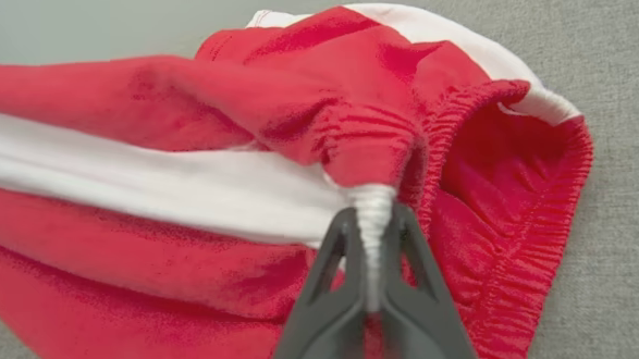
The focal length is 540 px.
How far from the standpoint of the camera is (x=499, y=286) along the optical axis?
0.507 feet

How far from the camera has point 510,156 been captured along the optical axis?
0.17m

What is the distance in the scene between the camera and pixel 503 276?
0.16m

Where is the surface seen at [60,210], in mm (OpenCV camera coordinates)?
(-74, 9, 160)

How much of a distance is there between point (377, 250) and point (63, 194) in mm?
105

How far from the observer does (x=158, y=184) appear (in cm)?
14.2

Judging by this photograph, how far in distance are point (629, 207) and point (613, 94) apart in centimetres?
5.8

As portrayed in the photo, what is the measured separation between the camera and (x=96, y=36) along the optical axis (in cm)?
97.4

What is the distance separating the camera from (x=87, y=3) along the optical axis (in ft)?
3.05

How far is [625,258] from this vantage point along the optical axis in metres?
0.15

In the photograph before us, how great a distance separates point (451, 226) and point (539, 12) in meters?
0.17

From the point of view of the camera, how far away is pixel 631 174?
0.17 meters

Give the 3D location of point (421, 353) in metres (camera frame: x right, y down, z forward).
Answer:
(0.014, 0.023, 0.070)

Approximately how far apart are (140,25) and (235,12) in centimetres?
19.1

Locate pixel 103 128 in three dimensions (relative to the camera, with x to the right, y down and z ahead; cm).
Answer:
(-5.9, -1.4, 15.2)

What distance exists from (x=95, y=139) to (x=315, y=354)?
10.8cm

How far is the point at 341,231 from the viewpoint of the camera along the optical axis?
9.4 cm

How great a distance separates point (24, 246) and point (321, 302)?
4.80 inches
